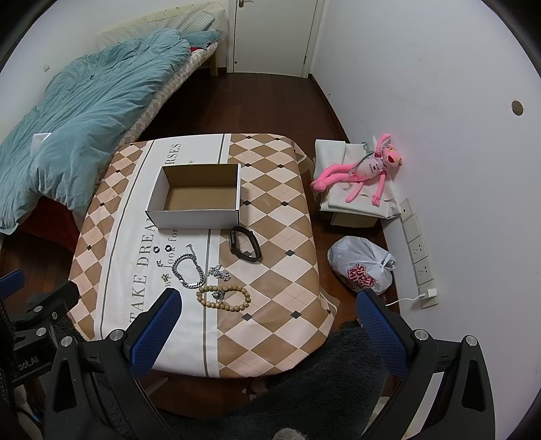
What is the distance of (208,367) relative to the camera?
11.51 inches

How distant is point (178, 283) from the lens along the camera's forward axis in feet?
1.165

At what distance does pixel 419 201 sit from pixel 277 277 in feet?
2.136

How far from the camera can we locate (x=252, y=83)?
5.670 feet

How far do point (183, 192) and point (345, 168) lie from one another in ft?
2.370

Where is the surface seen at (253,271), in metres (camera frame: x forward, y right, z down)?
(0.384, -0.029, 0.076)

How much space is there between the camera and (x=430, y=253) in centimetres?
58.4

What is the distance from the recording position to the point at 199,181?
45.1 centimetres

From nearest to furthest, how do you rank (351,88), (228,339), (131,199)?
(228,339) < (131,199) < (351,88)

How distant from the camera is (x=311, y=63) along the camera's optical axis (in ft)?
5.761

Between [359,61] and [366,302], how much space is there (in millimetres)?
1427

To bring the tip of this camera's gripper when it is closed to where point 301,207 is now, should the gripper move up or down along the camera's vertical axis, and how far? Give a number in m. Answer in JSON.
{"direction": "up", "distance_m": 0.086}

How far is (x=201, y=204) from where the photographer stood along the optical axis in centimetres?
44.1

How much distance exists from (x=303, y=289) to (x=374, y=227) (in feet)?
2.485

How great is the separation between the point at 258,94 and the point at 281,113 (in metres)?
0.393

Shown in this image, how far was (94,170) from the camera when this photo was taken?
40.9cm

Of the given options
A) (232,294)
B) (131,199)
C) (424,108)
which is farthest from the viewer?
(424,108)

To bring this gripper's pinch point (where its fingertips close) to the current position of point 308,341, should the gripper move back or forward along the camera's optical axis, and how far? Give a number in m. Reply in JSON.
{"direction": "forward", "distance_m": 0.191}

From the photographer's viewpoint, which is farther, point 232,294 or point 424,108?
point 424,108

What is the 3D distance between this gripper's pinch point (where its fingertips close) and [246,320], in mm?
240

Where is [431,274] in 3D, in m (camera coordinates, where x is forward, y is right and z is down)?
(0.564, 0.581, 0.158)

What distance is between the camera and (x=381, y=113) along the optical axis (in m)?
0.809

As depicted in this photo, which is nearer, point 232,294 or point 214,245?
point 232,294

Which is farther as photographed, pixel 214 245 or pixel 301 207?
pixel 301 207

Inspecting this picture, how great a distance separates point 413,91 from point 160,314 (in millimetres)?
993

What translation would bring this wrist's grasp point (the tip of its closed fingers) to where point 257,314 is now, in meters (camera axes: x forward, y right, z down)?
(0.210, -0.021, 0.108)

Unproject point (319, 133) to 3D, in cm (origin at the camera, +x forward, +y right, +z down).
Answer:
(136.3, 36.5, -69.5)
